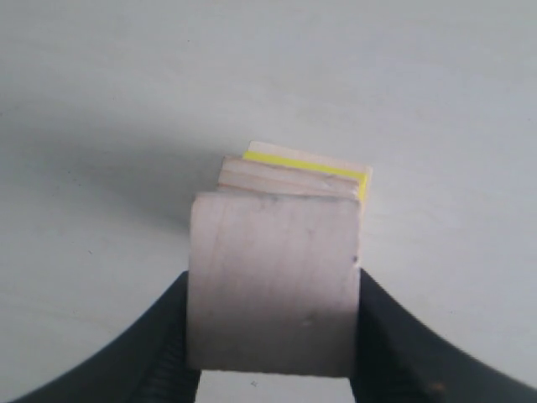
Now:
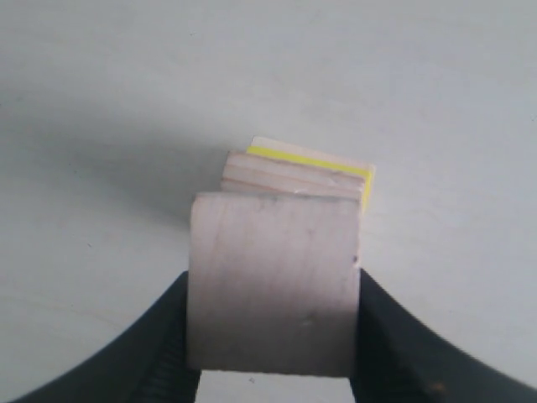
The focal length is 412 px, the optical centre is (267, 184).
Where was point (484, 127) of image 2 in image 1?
[479, 126]
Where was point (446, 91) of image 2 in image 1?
[441, 92]
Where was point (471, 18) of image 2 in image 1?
[464, 19]
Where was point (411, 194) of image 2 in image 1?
[409, 194]
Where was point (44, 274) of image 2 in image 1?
[45, 282]
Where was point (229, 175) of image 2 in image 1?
[225, 180]
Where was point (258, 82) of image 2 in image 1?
[254, 86]
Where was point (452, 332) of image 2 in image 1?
[453, 332]
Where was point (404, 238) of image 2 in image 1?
[402, 239]
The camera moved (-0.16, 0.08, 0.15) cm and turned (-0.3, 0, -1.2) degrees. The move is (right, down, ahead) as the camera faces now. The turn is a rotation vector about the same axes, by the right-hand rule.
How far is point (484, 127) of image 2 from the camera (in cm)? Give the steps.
Match in image 1: (479, 126)
Lens distortion: small
Corrected for the turn = (479, 126) rotated by (0.3, 0, 1.2) degrees = (480, 128)
Parallax in x = 480 − 484 = -4 px, too small to triangulate
Estimated depth ≈ 32.6 cm
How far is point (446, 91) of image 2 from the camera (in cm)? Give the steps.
Match in image 1: (441, 92)
Lens distortion: small
Corrected for the turn = (441, 92) rotated by (0.3, 0, 1.2) degrees = (443, 93)
Parallax in x = 443 − 446 = -3 px, too small to triangulate
Estimated depth ≈ 33.0 cm
